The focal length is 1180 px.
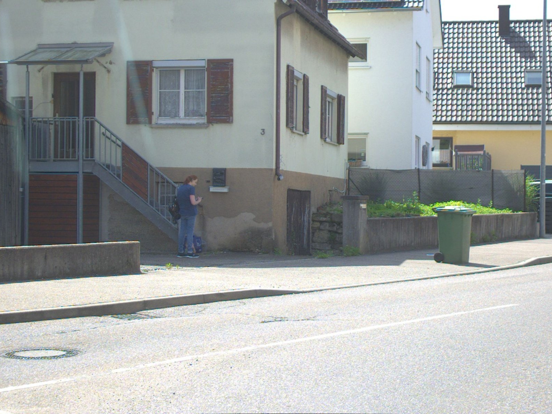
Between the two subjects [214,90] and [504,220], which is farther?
[504,220]

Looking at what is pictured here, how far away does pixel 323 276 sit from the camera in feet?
62.5

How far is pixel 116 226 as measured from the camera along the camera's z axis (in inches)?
991

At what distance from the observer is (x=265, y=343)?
35.6 feet

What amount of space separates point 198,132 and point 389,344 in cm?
1447

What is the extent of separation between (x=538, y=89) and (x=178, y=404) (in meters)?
42.1

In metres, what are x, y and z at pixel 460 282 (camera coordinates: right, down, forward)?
(2.92, 1.19, 18.66)

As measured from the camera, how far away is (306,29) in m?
26.3

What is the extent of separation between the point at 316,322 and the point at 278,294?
317 centimetres

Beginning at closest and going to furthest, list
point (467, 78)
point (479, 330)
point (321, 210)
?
point (479, 330) → point (321, 210) → point (467, 78)

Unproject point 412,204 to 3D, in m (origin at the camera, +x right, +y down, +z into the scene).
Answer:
(3.45, -0.07, 29.86)

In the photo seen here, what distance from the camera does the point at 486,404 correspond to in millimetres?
8051

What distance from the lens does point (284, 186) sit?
24422 millimetres

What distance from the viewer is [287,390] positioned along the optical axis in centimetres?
846

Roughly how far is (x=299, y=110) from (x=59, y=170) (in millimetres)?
5264

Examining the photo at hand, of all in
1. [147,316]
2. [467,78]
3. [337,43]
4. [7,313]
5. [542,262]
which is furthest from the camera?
[467,78]

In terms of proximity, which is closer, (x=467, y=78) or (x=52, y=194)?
(x=52, y=194)

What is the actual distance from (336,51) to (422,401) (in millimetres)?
22408

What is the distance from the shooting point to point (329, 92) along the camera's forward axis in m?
29.0

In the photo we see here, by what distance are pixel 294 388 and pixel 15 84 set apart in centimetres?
1857

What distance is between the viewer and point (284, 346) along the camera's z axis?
10.6 meters

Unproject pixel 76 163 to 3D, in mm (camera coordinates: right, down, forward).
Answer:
(-4093, -893, 24315)
